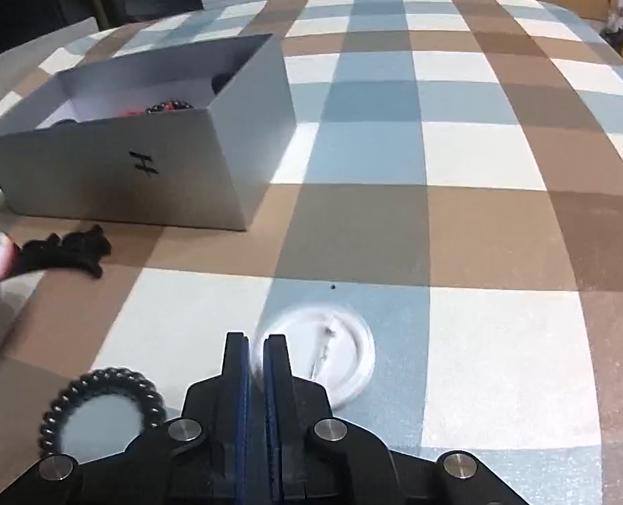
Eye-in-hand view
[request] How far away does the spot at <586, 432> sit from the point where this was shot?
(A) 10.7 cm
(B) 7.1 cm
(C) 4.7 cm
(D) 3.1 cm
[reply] (A) 10.7 cm
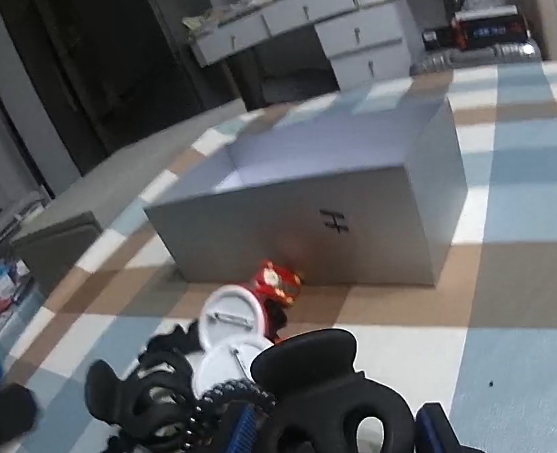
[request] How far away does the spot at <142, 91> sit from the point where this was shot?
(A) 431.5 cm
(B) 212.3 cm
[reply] (B) 212.3 cm
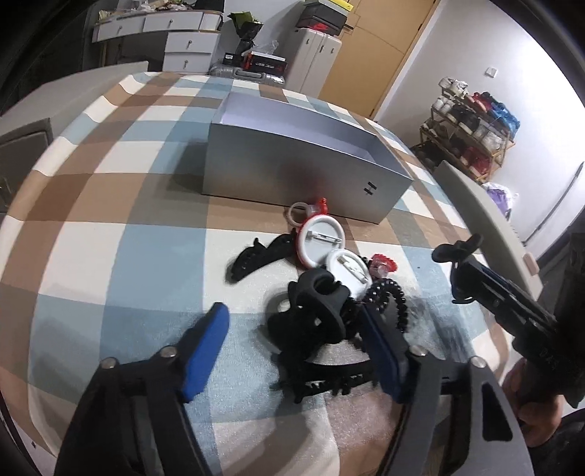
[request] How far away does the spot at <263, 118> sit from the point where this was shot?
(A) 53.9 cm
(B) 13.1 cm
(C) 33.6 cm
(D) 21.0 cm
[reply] (D) 21.0 cm
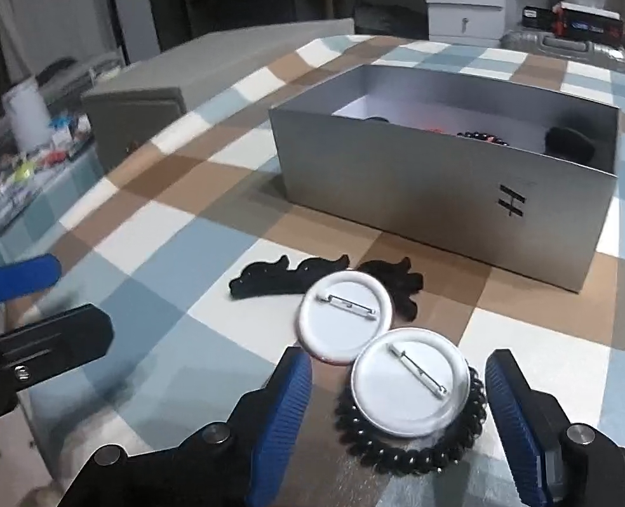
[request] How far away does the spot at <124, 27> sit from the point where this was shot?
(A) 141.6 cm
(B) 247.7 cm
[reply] (B) 247.7 cm
